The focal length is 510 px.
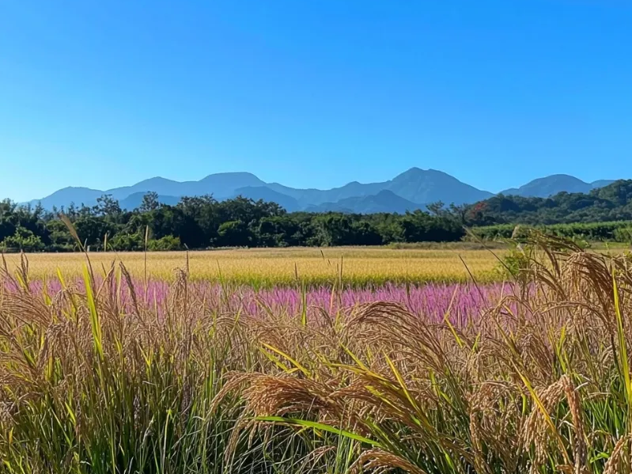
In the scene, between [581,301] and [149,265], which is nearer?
[581,301]

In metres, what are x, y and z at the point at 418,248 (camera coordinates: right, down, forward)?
(5.96, 0.68, 29.91)

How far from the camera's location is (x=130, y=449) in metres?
1.91

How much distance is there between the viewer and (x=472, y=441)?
57.6 inches

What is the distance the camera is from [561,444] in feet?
3.95

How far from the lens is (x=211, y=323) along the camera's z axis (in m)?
2.71

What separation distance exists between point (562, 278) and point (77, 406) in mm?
1789

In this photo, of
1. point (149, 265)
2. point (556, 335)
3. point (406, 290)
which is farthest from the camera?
point (149, 265)

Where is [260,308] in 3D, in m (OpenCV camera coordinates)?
(-0.38, 0.49, 3.49)

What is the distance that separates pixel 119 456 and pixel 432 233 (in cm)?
4399

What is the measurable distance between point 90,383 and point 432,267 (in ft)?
34.2

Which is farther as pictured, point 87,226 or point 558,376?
point 87,226

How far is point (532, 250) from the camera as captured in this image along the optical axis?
2441mm

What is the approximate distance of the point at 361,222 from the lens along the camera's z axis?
4628cm

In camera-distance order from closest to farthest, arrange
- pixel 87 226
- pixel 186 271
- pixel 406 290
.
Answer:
pixel 186 271, pixel 406 290, pixel 87 226

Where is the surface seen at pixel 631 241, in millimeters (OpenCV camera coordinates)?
(1381, 20, 2292)

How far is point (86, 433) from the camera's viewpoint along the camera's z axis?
180 centimetres

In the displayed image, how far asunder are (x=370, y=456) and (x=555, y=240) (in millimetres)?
1049

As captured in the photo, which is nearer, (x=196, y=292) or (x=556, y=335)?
(x=556, y=335)

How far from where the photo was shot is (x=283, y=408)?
142cm

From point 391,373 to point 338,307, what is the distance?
104 cm

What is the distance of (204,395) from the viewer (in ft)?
6.88

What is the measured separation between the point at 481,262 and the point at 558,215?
68630 millimetres
